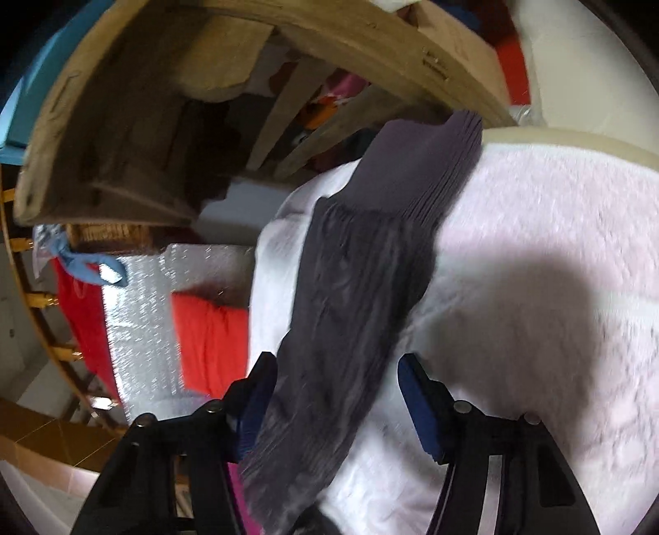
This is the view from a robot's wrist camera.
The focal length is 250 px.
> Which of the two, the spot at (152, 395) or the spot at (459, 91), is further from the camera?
The spot at (152, 395)
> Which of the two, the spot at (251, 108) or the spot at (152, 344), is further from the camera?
The spot at (152, 344)
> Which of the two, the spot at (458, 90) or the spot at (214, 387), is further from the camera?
The spot at (214, 387)
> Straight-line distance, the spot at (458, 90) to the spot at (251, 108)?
About 30.0 in
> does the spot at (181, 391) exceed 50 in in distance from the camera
No
